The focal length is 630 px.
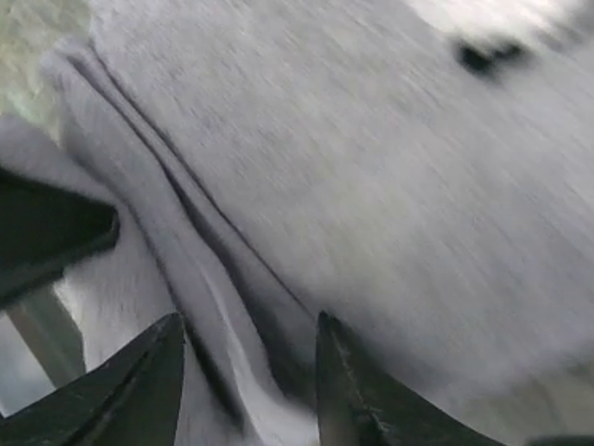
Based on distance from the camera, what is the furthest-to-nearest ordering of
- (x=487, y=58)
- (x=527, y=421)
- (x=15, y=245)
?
(x=15, y=245) > (x=527, y=421) > (x=487, y=58)

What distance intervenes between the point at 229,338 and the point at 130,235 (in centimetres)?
4.2

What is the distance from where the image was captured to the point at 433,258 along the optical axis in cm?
11.6

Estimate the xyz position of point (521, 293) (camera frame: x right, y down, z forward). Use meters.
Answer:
(0.037, 0.012, 0.106)

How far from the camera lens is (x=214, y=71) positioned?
134mm

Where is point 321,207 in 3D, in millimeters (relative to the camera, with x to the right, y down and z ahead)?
(5, -3, 131)

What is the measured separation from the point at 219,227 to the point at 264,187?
0.023m

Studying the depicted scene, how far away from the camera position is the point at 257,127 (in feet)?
0.435

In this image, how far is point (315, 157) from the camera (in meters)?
0.125

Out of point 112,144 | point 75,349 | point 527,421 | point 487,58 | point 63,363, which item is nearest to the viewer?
point 487,58

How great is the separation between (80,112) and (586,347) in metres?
0.137

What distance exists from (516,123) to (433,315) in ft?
0.144

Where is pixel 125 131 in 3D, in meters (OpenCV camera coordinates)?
(-0.045, -0.024, 0.164)

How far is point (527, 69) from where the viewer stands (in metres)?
0.088

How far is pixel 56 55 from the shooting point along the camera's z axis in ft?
0.566

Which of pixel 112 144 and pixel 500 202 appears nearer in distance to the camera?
pixel 500 202

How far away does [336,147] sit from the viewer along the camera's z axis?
12.0 centimetres

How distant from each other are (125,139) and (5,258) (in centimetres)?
4.4

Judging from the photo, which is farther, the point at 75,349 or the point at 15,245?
the point at 75,349

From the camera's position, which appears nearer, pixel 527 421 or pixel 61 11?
pixel 527 421

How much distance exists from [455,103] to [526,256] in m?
0.027

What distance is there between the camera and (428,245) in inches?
4.53

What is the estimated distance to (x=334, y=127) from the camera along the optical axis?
11.8cm
